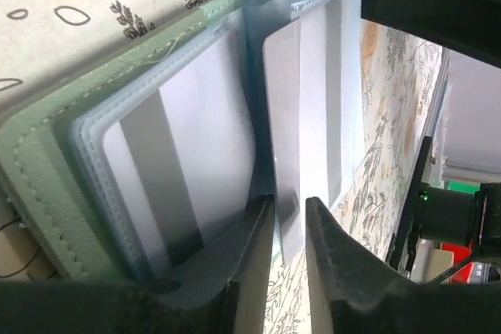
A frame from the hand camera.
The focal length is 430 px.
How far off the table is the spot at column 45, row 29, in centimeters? It's 0.0 cm up.
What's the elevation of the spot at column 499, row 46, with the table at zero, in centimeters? It's 7.2 cm up.
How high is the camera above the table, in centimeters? The camera is at 7.1 cm.
